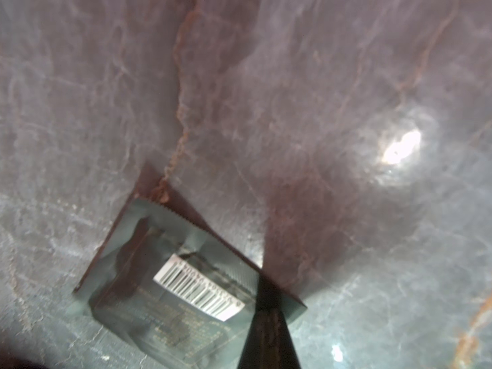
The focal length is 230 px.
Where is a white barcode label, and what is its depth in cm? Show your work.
Location: (181, 280)
Opposite edges: (163, 266), (232, 316)
Size in the image = sqrt((232 - 163)^2 + (316 - 266)^2) = 85 px
True size ≈ 3.6 cm
Depth = focal length * true size / size in the image = 230 * 3.6 / 85 = 9.7 cm
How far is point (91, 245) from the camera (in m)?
0.099
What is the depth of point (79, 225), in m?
0.094
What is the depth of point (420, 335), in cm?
9.4
